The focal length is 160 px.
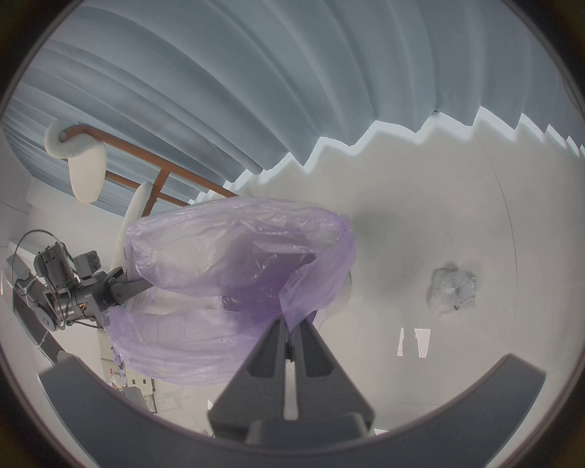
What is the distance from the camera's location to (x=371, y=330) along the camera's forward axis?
0.320 m

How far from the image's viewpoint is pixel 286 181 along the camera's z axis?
630 millimetres

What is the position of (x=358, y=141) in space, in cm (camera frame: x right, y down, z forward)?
(22.4, -31.4, 46.4)

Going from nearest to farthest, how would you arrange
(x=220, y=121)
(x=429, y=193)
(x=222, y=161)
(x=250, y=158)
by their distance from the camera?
(x=429, y=193) < (x=220, y=121) < (x=250, y=158) < (x=222, y=161)

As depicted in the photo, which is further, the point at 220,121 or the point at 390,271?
the point at 220,121

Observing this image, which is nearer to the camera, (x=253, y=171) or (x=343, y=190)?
(x=343, y=190)

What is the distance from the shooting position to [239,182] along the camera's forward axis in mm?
816

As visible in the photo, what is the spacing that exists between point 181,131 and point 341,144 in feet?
2.092

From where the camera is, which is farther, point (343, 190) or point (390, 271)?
point (343, 190)

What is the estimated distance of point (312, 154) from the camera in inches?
22.47

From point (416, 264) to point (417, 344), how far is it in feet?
0.612

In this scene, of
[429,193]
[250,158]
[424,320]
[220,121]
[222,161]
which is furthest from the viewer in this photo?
[222,161]

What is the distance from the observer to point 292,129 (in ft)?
1.506

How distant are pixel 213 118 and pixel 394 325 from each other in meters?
0.781

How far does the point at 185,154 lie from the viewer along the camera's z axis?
635 millimetres

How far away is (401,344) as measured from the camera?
0.270m

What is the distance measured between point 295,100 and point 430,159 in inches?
17.71

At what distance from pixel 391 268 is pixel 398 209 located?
154 mm

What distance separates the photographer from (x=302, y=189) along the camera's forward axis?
0.570 metres

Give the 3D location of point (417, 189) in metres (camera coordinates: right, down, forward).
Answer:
(0.336, -0.119, 0.344)

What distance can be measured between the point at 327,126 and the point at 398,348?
0.670 m

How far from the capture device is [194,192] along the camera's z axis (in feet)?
3.433

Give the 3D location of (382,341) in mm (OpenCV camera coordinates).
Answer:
(215, 252, 296)
